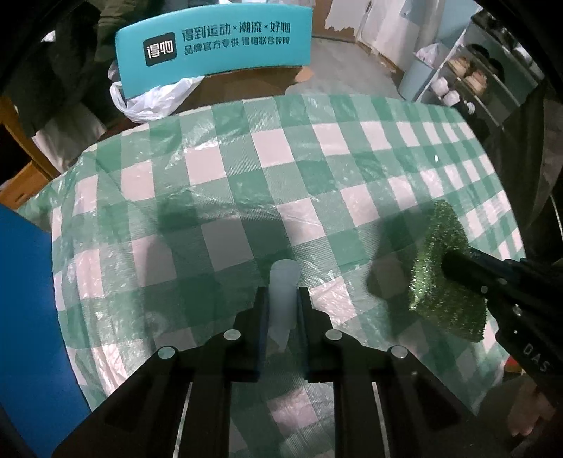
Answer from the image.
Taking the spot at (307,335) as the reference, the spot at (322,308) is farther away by 7.0 centimetres.
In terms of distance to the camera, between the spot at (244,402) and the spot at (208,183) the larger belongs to the spot at (208,183).
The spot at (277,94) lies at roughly 40.6 centimetres from the camera.
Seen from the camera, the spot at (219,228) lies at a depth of 15.1 centimetres.
